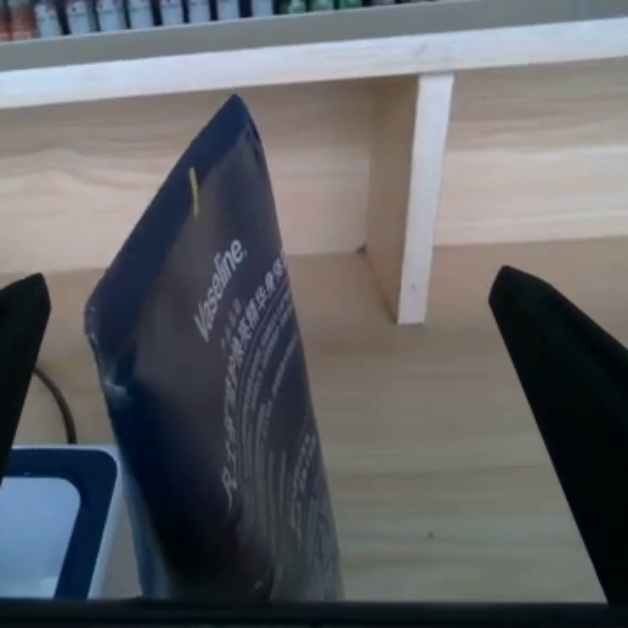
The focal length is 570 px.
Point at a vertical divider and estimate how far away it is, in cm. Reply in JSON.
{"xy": [414, 96], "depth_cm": 30.6}
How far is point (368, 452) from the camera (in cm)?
29.5
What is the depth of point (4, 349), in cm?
9.5
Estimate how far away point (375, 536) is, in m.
0.255
